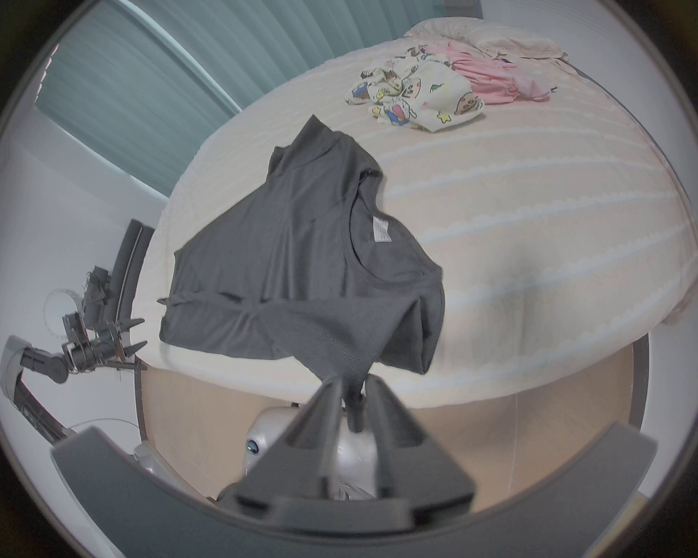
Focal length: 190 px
Operator: I need to know which is nearer the camera, point column 420, row 120 or point column 182, row 214.
A. point column 420, row 120 B. point column 182, row 214
Robot: A. point column 420, row 120
Operator: I need to know which is nearer the camera, point column 291, row 132 or point column 252, row 243.
A. point column 291, row 132 B. point column 252, row 243
Robot: B. point column 252, row 243
Operator: I need to know which is nearer the camera, point column 501, row 341 or point column 339, row 286.
A. point column 339, row 286 B. point column 501, row 341
Robot: B. point column 501, row 341
Operator: I want to know how far point column 266, row 243 is from the camera.
A. 440 mm B. 122 mm C. 287 mm D. 187 mm
Robot: C. 287 mm
Operator: Let me check the distance from point column 182, row 214 to point column 420, row 120.
A. 580 mm B. 834 mm C. 403 mm D. 280 mm
Robot: B. 834 mm
Operator: Point column 252, row 243 to point column 291, row 132, how far?
A. 708 mm B. 341 mm C. 165 mm D. 79 mm
Robot: B. 341 mm
Operator: Measure point column 266, row 243 to point column 501, row 341, straight line.
A. 333 mm B. 42 mm C. 167 mm D. 84 mm
Robot: A. 333 mm
